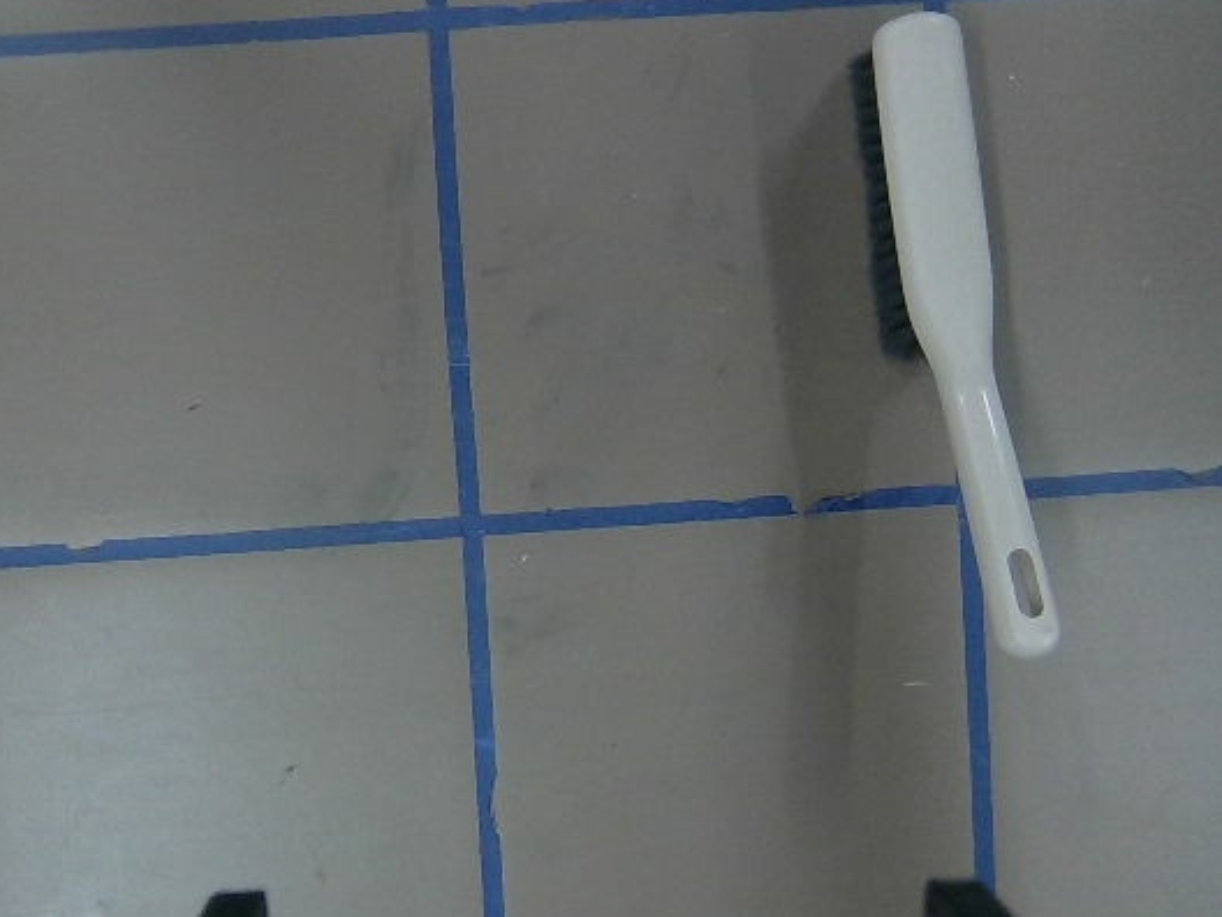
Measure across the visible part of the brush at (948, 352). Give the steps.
True span ≈ 28.7 cm
Endpoints: (894, 21), (995, 640)
Span in pixels = √((995 − 894)² + (640 − 21)²) = 627 px
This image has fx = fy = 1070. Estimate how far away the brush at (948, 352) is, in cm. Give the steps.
Distance = focal length × true span / span in pixels = 1070 × 28.7 / 627 = 49.0 cm
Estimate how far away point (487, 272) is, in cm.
50.6
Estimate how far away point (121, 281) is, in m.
0.50
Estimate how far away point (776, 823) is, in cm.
51.6
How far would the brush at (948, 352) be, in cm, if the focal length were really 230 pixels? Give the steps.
Distance = focal length × true span / span in pixels = 230 × 28.7 / 627 = 10.5 cm
